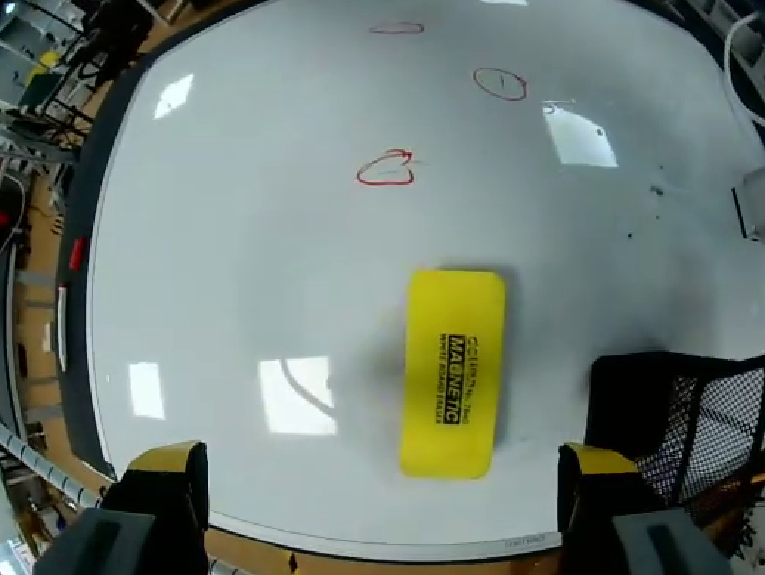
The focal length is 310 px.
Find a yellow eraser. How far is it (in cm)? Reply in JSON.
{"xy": [455, 306], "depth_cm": 14.9}
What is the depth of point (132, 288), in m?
0.224
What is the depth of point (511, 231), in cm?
17.2
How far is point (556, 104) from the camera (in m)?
0.168
